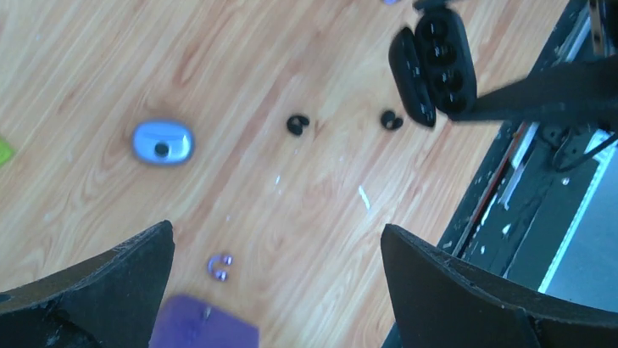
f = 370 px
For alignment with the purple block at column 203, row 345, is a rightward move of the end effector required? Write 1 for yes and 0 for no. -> 0
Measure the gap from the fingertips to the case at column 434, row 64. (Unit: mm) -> Around 144 mm, I'd say.
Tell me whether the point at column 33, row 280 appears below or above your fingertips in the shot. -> In the shot, the point at column 33, row 280 is below the fingertips.
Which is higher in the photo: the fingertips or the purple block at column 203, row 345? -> In the photo, the fingertips appear higher than the purple block at column 203, row 345.
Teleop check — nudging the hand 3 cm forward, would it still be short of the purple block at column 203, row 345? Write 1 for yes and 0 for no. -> 0
